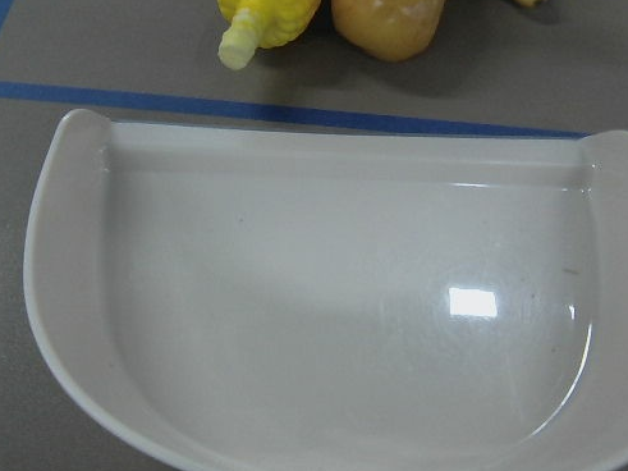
the surface at <118, 85> observed depth: 28.8 centimetres
the surface at <610, 56> depth: 31.4 centimetres
camera range to the surface at <461, 411>: 21.5 centimetres
the surface at <553, 242> camera distance: 25.3 centimetres
the surface at <294, 77> distance from lens: 29.6 centimetres
